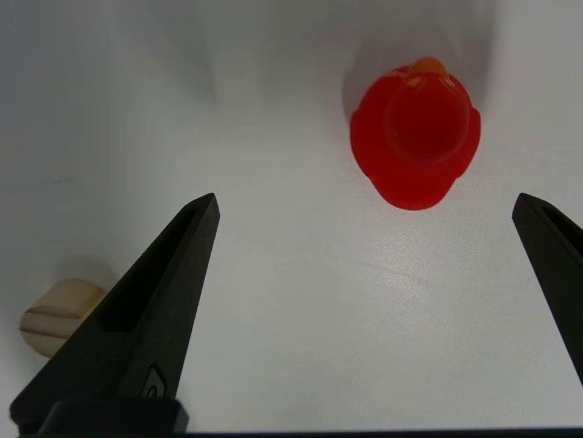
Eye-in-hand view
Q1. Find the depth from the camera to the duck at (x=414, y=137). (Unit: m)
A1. 0.118 meters

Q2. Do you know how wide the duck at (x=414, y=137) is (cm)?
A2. 4.6 centimeters

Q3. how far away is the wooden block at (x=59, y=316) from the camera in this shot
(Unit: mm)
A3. 167 millimeters

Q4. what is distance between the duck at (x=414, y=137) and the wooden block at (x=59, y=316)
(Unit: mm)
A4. 165 millimeters

